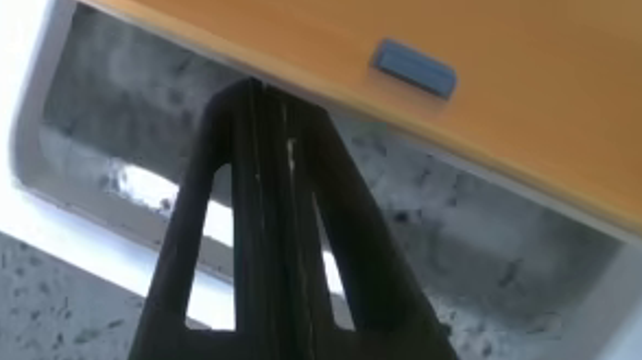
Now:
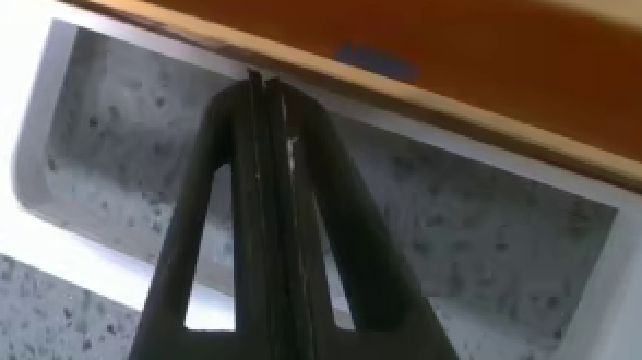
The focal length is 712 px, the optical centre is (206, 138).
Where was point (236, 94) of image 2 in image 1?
on the gripper
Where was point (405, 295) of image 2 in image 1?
on the gripper
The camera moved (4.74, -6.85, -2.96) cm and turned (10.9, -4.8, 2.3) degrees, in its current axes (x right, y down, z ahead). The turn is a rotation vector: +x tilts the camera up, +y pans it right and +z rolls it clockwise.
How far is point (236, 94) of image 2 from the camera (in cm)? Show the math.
Same point in image 1: it moves with the camera, so can't triangulate
Depth: about 11.4 cm
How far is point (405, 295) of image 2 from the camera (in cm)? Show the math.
Same point in image 1: it moves with the camera, so can't triangulate
Depth: about 8.2 cm
